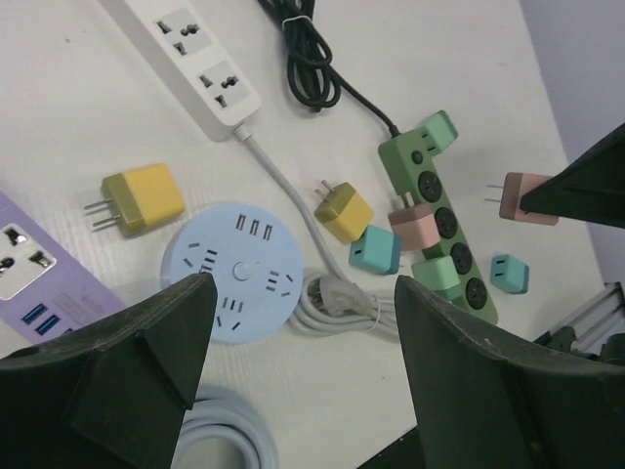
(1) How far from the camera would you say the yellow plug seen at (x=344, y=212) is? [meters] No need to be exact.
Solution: 0.36 metres
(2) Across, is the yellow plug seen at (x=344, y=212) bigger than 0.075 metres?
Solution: no
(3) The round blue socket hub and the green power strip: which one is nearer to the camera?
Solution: the round blue socket hub
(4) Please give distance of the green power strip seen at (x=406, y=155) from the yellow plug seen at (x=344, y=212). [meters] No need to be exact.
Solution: 0.11 metres
